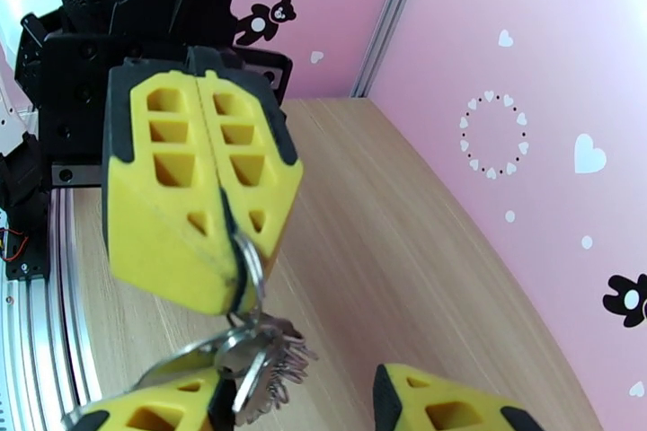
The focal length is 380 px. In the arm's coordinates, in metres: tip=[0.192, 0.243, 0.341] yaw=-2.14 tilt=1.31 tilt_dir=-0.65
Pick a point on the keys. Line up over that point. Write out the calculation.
Keys: at (265, 362)
Where the gripper would land: below the picture
Gap right in the picture ≈ -0.014 m
Gap up in the picture ≈ 0.002 m
Picture right, in the arm's axes = (cos(yaw), sin(yaw)) = (cos(-2.14), sin(-2.14)) = (-0.539, -0.842)
Picture up, in the arm's axes = (-sin(yaw), cos(yaw)) = (0.842, -0.539)
Move = gap right * picture right + gap up * picture up = -0.014 * (-0.539, -0.842) + 0.002 * (0.842, -0.539) = (0.009, 0.011) m
Target = tip + move = (0.192, 0.243) + (0.009, 0.011) = (0.201, 0.254) m
Distance to move = sqrt(0.009^2 + 0.011^2) = 0.014 m
Lined up to begin with (within 0.02 m)? 0.014 < 0.02, so yes
